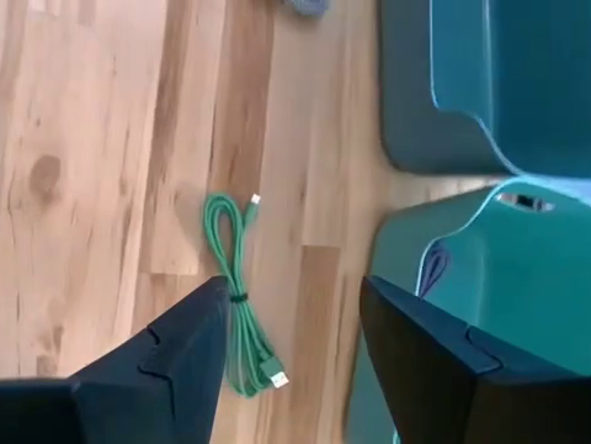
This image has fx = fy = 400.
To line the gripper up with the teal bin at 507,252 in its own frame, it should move 0.236 m to the right and 0.114 m down.
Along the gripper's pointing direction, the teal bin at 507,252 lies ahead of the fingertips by 0.268 m.
